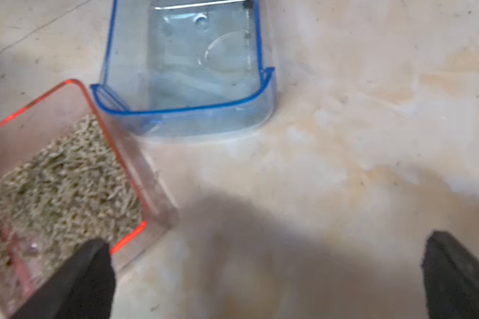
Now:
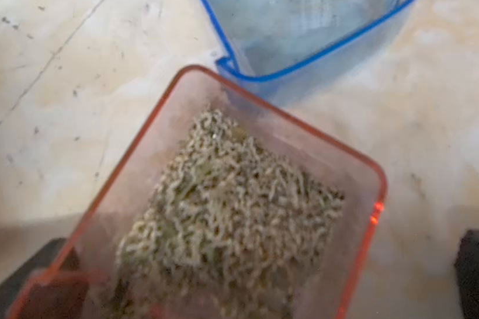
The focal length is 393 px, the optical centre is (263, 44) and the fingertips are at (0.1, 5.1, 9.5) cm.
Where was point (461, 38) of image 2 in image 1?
[323, 149]
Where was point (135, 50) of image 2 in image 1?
[87, 48]
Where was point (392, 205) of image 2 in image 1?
[194, 250]
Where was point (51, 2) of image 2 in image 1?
out of view
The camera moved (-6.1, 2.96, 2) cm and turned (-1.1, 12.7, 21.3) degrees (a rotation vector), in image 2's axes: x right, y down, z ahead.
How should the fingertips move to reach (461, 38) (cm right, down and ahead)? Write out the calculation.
In image 1: (323, 149)
Lens distortion: small
Corrected for the turn = (323, 149) rotated by (1.1, -12.7, -21.3) degrees = (269, 127)
Disparity in x = 269 - 461 = -192 px
Pixels from centre = 269 - 263 = 6 px
Depth = (focal length * move right - pixels from centre * move ahead) / disparity = (393 * (-6.1) - 6 * 2) / (-192) = (-2397.3 - 12) / (-192) = -2409.3 / (-192) = 12.5 cm
Right of the camera = (x - centre x) * depth / focal length = (461 - 263) * 12.5 / 393 = 6.3 cm
Down from the camera = (y - centre y) * depth / focal length = (38 - 44) * 12.5 / 393 = -0.2 cm
From the fingertips = (right, down, depth) - fingertips = (6.3, -0.2, 12.5) - (0.1, 5.1, 9.5) = (6.2, -5.3, 3.0) cm
Is that point where the fingertips would close? no
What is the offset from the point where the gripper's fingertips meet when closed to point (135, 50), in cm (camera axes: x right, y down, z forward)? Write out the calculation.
In image 1: (87, 48)
Lens distortion: small
Corrected for the turn = (87, 48) rotated by (1.1, -12.7, -21.3) degrees = (-14, 130)
Disparity in x = -14 - 135 = -149 px
Pixels from centre = -14 - 263 = -277 px
Depth = (focal length * move right - pixels from centre * move ahead) / disparity = (393 * (-6.1) - (-277) * 2) / (-149) = (-2397.3 - (-554)) / (-149) = -1843.3 / (-149) = 12.4 cm
Right of the camera = (x - centre x) * depth / focal length = (135 - 263) * 12.4 / 393 = -4.0 cm
Down from the camera = (y - centre y) * depth / focal length = (50 - 44) * 12.4 / 393 = 0.2 cm
From the fingertips = (right, down, depth) - fingertips = (-4.0, 0.2, 12.4) - (0.1, 5.1, 9.5) = (-4.1, -4.9, 2.9) cm
Is that point where the fingertips would close? no
